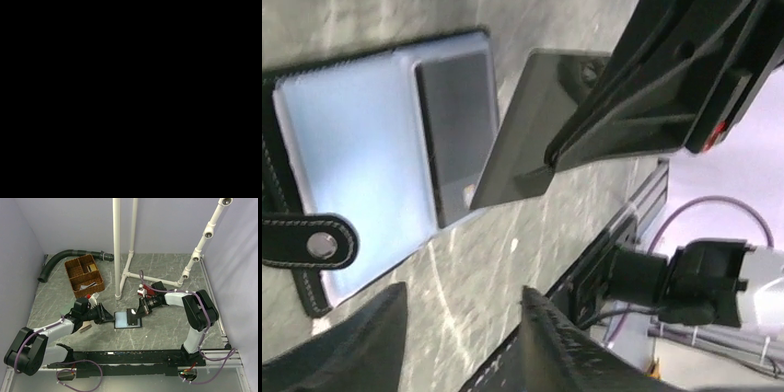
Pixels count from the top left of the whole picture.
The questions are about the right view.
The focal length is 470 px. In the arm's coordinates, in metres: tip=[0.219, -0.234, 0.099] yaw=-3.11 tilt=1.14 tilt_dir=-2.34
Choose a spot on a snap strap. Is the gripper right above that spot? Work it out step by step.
Snap strap: pixel (304, 242)
Where the gripper would land: (290, 256)
Gap right in the image ≈ -0.015 m, after correcting for the viewing angle (in raw pixels, the point is right of the landing spot)
Gap up in the image ≈ 0.012 m
Image right, in the arm's axes = (cos(yaw), sin(yaw)) = (cos(-3.11), sin(-3.11)) = (-1.000, -0.032)
Image up, in the arm's axes = (-sin(yaw), cos(yaw)) = (0.032, -1.000)
Move = gap right × image right + gap up × image up = -0.015 × (-1.000, -0.032) + 0.012 × (0.032, -1.000) = (0.015, -0.012) m
New position = tip + move = (0.219, -0.234) + (0.015, -0.012) = (0.234, -0.246) m
Length of the move = √(0.015² + (-0.012)²) = 0.019 m
Lined up (within 0.02 m)? 0.019 < 0.02, so yes
